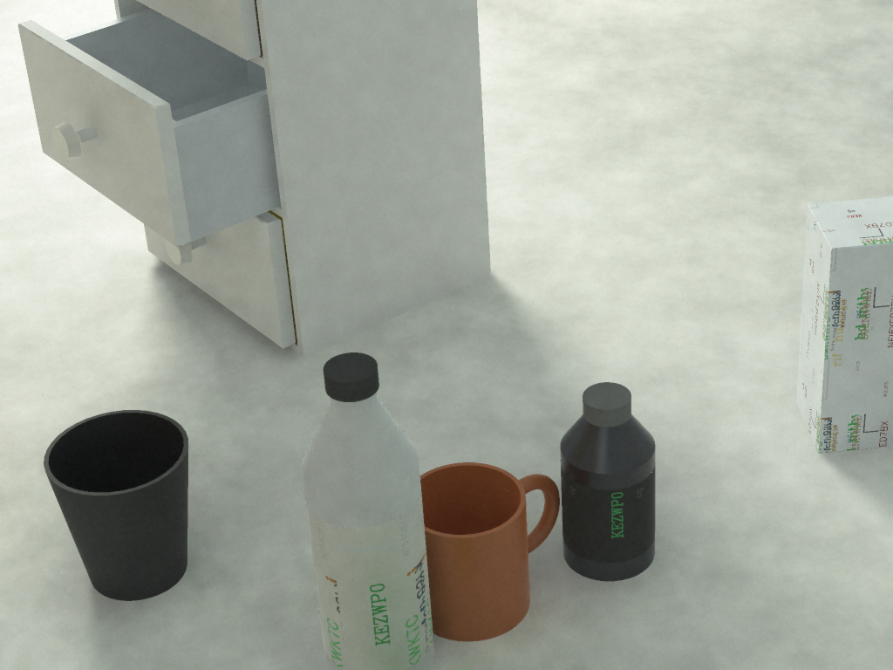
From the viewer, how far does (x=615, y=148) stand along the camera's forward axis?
1672mm

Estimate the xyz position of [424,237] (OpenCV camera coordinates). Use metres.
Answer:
(-0.017, -0.076, 1.433)

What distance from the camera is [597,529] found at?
1143 mm

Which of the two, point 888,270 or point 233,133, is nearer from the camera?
point 888,270

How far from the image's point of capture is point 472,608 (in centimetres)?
110.9

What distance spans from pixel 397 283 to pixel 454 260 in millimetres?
57

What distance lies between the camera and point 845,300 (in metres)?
1.20

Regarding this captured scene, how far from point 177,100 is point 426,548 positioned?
548 millimetres

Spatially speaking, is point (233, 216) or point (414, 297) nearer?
point (233, 216)

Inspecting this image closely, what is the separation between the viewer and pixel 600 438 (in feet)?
3.67

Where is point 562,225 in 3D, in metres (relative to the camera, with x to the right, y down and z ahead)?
(0.099, -0.093, 1.557)

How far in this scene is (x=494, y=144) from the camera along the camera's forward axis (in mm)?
1694

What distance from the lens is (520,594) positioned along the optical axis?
3.691 ft

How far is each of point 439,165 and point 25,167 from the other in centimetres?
49.1

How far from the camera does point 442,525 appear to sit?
1.16 metres

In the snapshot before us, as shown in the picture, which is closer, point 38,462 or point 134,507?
point 134,507

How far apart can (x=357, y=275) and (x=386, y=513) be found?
41.2 cm
